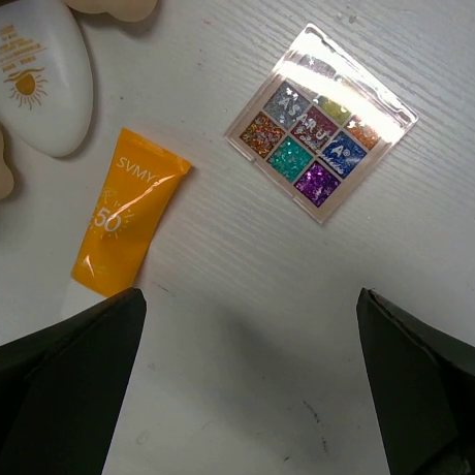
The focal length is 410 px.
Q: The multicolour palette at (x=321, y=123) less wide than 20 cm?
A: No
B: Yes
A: B
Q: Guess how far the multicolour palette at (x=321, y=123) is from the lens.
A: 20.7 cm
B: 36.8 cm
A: A
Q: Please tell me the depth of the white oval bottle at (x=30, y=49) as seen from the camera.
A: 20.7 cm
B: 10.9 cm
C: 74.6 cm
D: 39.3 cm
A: A
